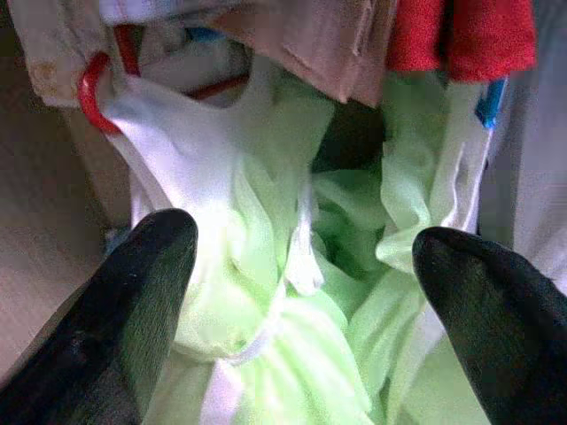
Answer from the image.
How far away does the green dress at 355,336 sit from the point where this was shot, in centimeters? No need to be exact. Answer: It's about 35 centimeters away.
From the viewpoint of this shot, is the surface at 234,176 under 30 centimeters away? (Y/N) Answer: Y.
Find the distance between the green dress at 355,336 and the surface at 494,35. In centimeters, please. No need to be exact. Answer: Best guess: 30 centimeters.
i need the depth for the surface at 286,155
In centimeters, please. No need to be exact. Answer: That's 30 centimeters.
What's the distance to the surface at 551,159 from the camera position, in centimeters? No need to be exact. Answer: Approximately 23 centimeters.
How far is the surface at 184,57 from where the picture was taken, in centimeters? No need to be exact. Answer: Looks like 24 centimeters.
